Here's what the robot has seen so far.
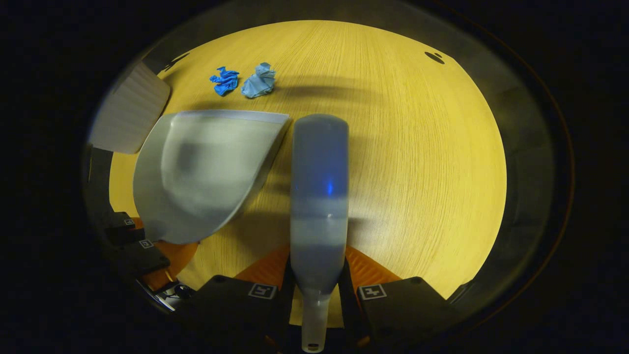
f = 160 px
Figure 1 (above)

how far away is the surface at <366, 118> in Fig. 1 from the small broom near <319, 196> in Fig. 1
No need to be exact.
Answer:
12 centimeters.
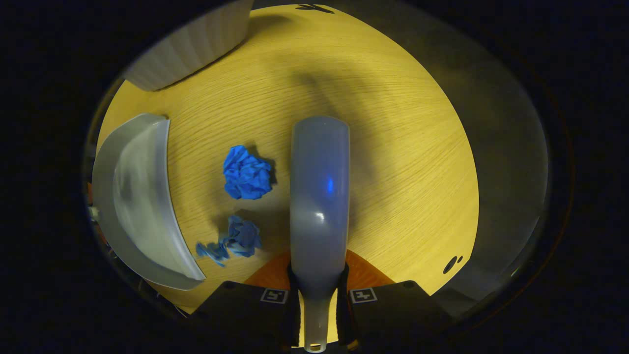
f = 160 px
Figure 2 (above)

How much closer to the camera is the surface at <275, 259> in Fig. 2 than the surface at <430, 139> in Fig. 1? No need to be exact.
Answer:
4 centimeters.
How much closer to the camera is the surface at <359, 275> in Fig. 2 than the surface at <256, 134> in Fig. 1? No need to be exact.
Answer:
7 centimeters.
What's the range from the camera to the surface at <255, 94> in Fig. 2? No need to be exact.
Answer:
9 centimeters.
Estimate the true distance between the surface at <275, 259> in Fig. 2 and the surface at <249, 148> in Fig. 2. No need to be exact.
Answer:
10 centimeters.
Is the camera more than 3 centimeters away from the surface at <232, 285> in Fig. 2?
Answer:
Yes.
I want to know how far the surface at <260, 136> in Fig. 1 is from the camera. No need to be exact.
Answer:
15 centimeters.
